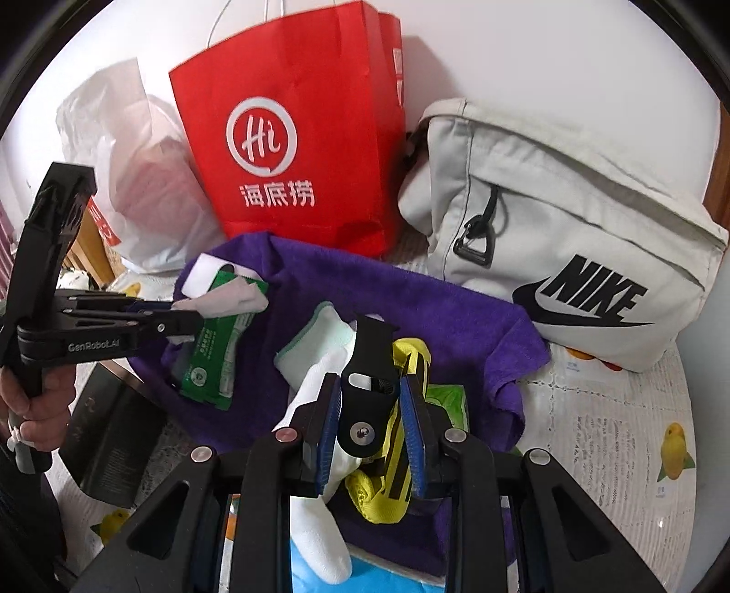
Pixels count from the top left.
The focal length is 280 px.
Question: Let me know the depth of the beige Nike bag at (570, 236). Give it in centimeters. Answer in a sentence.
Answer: The beige Nike bag at (570, 236) is at a depth of 15.9 cm.

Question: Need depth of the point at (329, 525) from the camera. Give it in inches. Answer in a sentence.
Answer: The camera sees the point at (329, 525) at a depth of 3.7 in.

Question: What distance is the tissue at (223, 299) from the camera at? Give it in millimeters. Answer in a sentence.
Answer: The tissue at (223, 299) appears at a camera distance of 208 mm.

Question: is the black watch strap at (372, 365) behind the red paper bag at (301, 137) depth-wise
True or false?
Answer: False

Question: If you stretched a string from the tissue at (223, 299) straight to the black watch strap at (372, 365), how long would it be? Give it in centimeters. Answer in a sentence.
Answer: From the tissue at (223, 299) to the black watch strap at (372, 365) it is 14.9 cm.

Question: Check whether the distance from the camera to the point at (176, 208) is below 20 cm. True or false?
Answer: False

